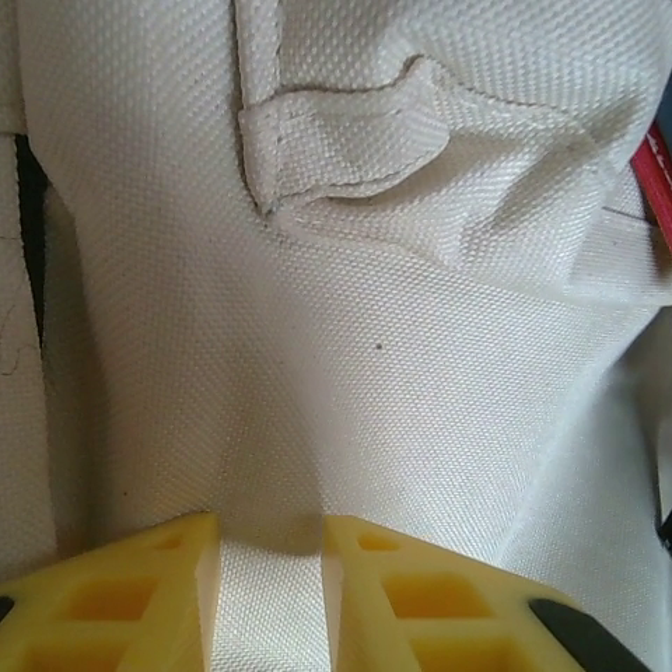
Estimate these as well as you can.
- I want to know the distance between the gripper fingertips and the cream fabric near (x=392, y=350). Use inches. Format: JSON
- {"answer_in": 1.5}
